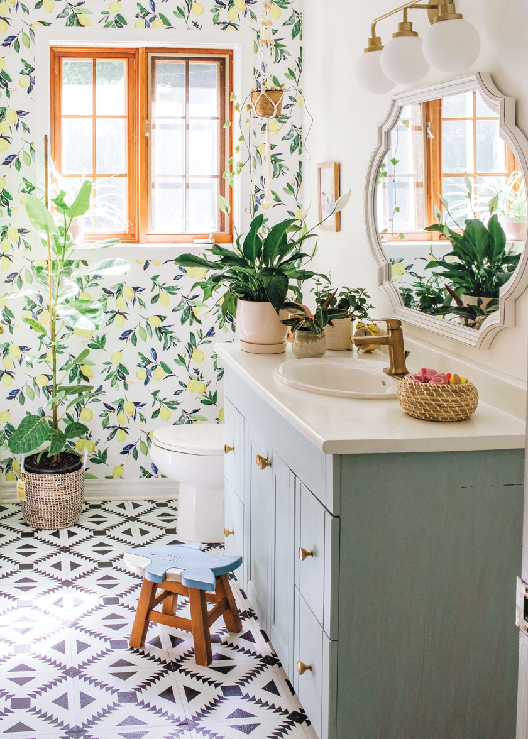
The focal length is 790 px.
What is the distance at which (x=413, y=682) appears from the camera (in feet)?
5.83

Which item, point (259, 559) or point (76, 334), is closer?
point (259, 559)

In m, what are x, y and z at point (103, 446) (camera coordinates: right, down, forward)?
(-0.78, 0.37, 3.80)

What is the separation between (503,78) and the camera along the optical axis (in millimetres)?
1889

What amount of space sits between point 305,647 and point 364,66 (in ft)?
5.60

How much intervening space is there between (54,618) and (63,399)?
129cm

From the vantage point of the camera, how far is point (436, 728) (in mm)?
1804

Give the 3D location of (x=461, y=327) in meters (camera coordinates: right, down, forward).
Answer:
(0.53, -0.11, 2.13)

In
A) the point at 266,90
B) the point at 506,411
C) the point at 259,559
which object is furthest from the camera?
the point at 266,90

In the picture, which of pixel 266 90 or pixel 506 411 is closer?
pixel 506 411

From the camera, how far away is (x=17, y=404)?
12.2ft

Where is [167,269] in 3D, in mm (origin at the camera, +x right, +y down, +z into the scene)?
(-453, -468, 3701)

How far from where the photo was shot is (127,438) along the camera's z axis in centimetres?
381

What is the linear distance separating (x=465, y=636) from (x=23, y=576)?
5.99 ft

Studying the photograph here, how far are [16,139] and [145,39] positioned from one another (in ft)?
2.42

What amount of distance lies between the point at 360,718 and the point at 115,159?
9.14 ft

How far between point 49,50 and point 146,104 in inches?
18.7

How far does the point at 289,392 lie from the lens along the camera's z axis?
2121 millimetres

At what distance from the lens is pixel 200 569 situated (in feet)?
7.98

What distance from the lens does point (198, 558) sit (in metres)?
2.53

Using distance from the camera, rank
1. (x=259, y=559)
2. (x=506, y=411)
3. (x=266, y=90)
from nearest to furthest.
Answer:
(x=506, y=411) < (x=259, y=559) < (x=266, y=90)

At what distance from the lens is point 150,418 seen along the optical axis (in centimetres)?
381

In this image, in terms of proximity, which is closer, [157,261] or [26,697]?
[26,697]
